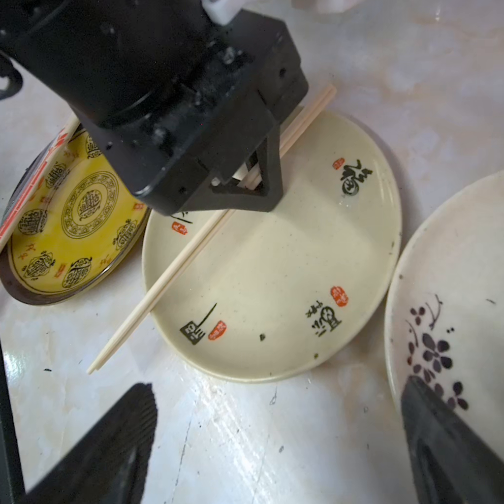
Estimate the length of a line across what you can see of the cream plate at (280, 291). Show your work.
Real size ~ 13.2 cm
Edges: (208, 373), (389, 166)
Size in the image = sqrt((389 - 208)**2 + (373 - 166)**2) = 275 px
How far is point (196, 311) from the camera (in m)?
0.190
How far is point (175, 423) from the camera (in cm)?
17.5
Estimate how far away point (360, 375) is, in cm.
15.5
